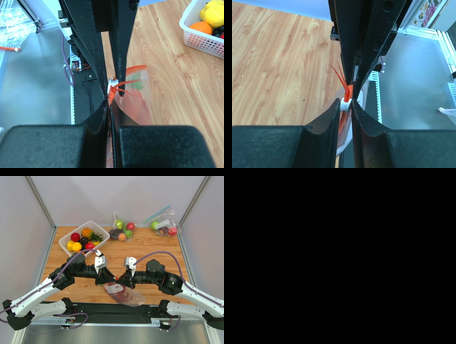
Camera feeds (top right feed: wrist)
Q1. how far away is the orange-red zip strip at pixel 349,91 from the camera in this shot
Answer in centimetres. Number only.
A1. 14.3

Q2. I want to know how far the spot at 333,9 is from the camera. Answer in centimetres. Number only.
A2. 12.4

Q3. What's the 3D distance the spot at 333,9 to the orange-red zip strip at pixel 349,91 (centimetres)? Number only.
A3. 8.1

Q4. Tell me if the spot at 268,123 is nearer to the camera than 70cm.
A4. yep

Q5. Which is farther from the spot the photo was taken from, the spot at 436,11 or the spot at 364,39?
A5. spot at 436,11

Q6. how far is it the spot at 232,116 to the spot at 300,11
Answer in centimetres. Number only.
A6. 55.3

Q7. Please tell me whether the spot at 232,116 or the spot at 446,122 is farther from the camera.
A7. spot at 446,122

